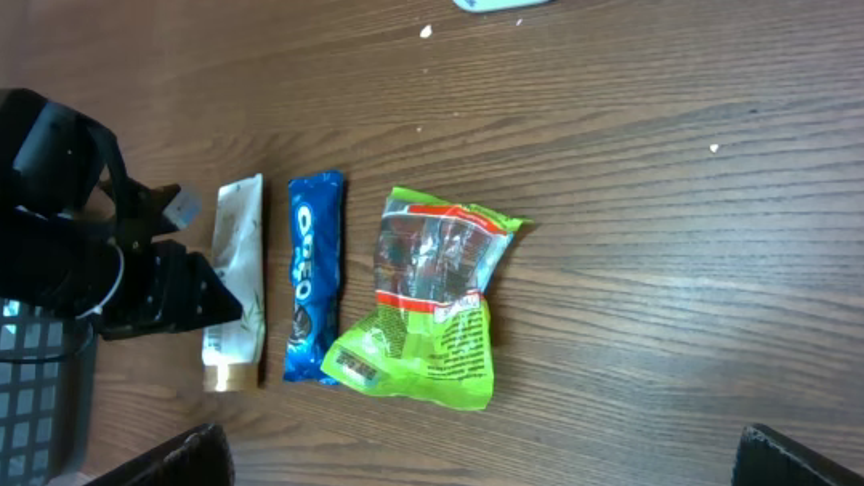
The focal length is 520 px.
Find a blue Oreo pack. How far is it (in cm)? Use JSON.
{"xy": [314, 191], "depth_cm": 47.6}
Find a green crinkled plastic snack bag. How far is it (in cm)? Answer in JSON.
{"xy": [414, 352], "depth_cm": 39.2}
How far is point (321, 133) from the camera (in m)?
0.513
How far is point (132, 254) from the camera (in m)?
0.393
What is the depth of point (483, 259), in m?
0.390
